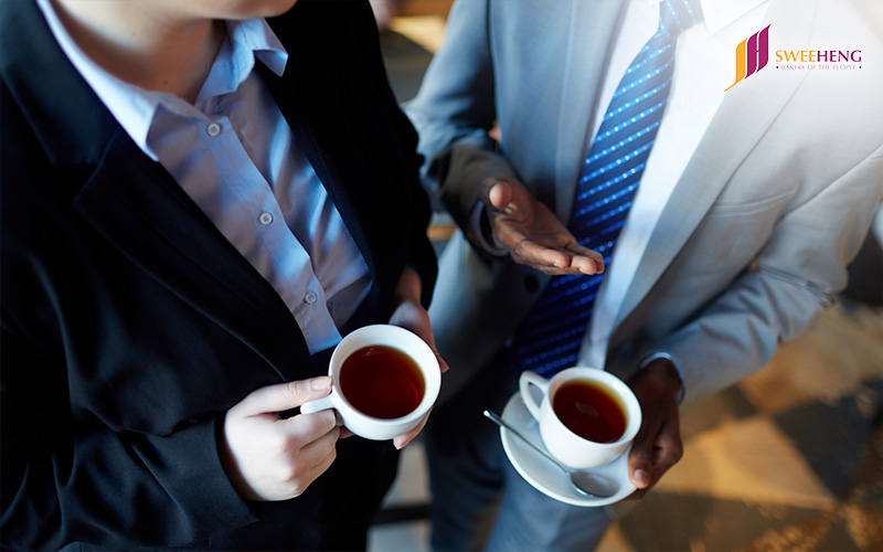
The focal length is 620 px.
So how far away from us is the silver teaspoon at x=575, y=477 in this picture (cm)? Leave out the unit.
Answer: 55.0
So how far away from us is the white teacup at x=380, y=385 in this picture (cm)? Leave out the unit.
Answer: 47.4
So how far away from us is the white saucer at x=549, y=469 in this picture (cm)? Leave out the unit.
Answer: 55.7
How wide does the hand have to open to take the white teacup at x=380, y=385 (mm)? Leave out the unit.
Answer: 84
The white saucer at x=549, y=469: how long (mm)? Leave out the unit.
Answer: 125
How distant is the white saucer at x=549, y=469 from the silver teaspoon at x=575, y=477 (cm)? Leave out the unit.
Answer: 2.4
